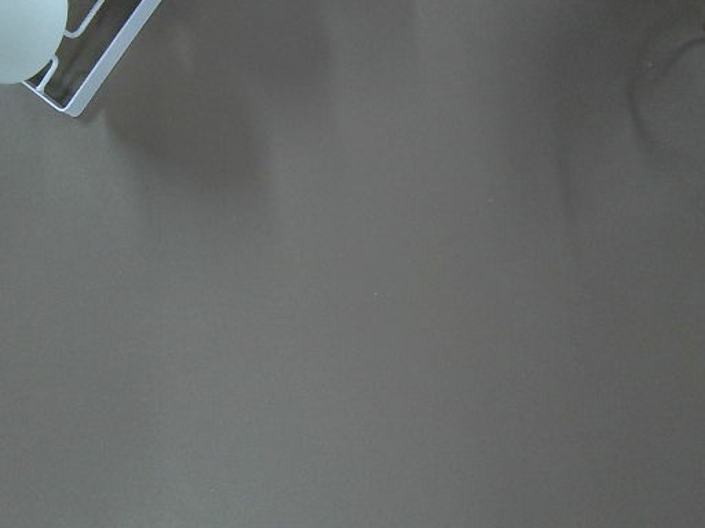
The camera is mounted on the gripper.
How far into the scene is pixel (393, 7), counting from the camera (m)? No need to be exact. 0.39 metres or so.
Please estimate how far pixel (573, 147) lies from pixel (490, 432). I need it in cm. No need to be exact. Around 17 centimetres, point to point.
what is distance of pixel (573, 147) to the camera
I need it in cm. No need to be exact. Roughly 37 centimetres from the viewpoint.
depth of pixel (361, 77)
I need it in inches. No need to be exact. 15 inches or so.
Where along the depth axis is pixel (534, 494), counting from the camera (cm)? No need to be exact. The depth is 36 centimetres.
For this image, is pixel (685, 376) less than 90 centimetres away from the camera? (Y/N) Y.
